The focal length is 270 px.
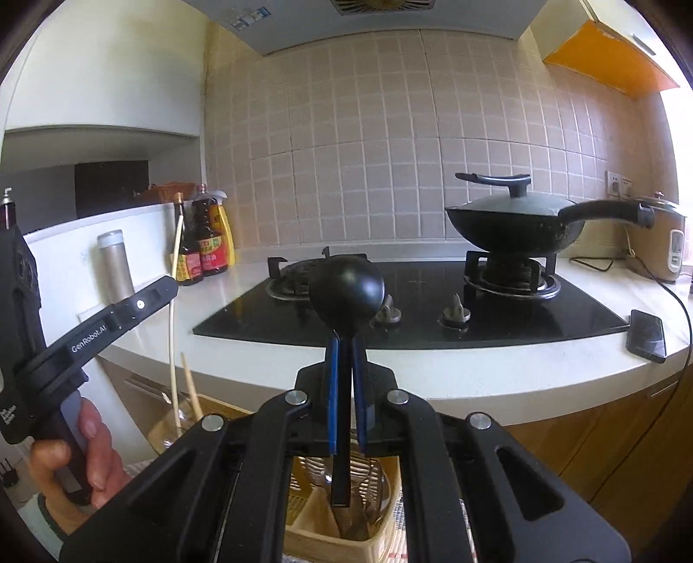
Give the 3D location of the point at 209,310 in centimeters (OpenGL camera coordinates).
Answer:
(-27.4, -6.0, -48.5)

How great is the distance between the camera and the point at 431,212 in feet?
2.41

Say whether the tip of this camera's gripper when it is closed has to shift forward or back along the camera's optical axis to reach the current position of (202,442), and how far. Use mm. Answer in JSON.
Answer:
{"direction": "back", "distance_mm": 76}

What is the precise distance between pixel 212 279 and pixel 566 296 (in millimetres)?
879

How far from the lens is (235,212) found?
2.820 ft

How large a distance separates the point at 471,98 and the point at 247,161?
2.459ft

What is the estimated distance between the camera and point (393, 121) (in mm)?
671

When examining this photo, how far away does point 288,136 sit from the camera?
29.26 inches

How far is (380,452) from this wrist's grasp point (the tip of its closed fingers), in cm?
6.8

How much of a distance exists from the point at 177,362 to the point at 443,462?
1.212ft

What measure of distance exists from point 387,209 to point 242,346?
0.58m

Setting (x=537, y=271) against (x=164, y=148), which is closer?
(x=537, y=271)

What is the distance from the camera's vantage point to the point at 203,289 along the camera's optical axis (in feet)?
2.05

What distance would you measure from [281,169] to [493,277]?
68.2 centimetres

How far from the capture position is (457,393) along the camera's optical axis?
22.6cm

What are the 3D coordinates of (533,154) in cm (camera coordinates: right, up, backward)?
(58.0, 39.1, -59.9)

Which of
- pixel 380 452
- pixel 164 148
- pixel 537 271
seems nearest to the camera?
pixel 380 452

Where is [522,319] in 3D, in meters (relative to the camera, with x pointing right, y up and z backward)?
(0.267, -0.057, -0.333)

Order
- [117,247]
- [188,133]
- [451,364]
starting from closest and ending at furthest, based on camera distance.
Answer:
1. [451,364]
2. [117,247]
3. [188,133]

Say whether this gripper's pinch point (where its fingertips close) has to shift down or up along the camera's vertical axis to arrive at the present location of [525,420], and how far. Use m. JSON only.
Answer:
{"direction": "down", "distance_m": 0.116}

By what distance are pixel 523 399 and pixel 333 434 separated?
0.799 ft

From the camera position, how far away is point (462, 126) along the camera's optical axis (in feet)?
2.07

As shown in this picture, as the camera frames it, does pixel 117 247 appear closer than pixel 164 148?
Yes

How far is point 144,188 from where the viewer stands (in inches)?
33.26

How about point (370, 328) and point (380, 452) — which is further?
point (370, 328)

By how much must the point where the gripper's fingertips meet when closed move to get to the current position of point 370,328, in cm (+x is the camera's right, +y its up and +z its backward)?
(3.4, -3.0, -23.6)

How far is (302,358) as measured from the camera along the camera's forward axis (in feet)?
1.03
